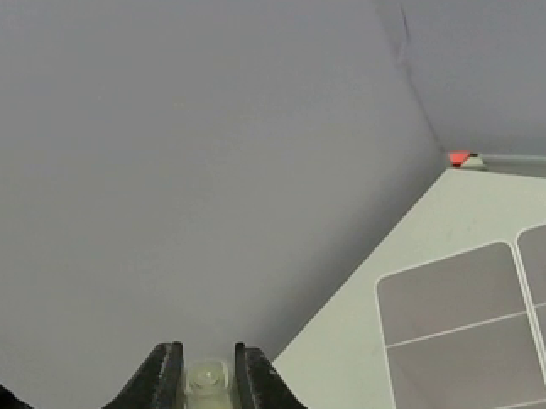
estimated depth of point 438,59 - 72cm
Euclidean point 438,59–point 251,239 - 27cm
camera depth of point 132,56 - 59cm
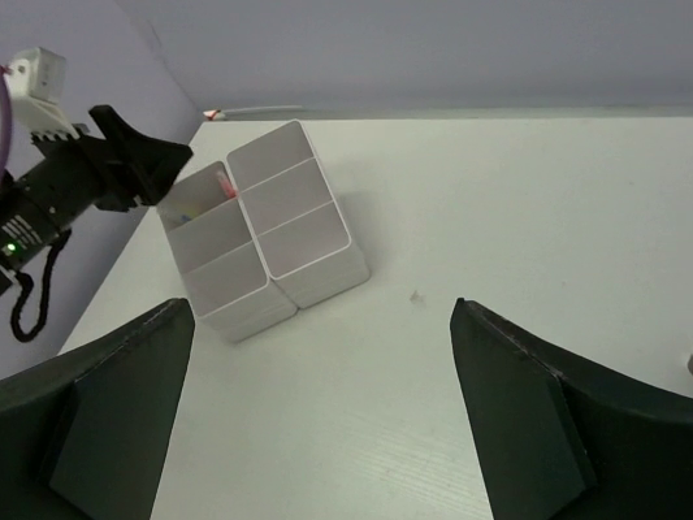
estimated depth of point 251,66 - 76cm
Euclidean point 566,326–point 323,177 - 28cm
camera depth of point 167,31 - 75cm
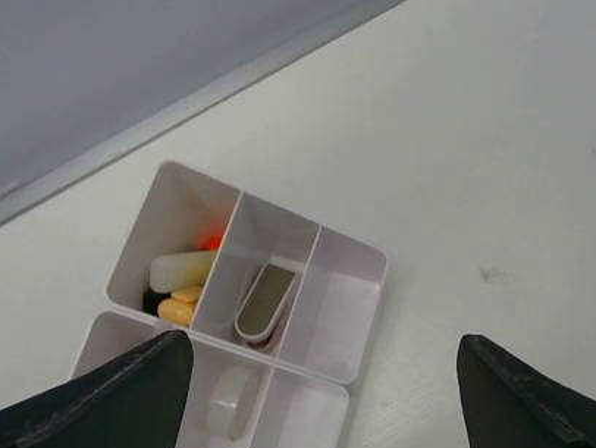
estimated depth of point 8,30 - 41cm
Euclidean point 411,414–point 457,179 - 19cm
camera depth of point 109,112 - 53cm
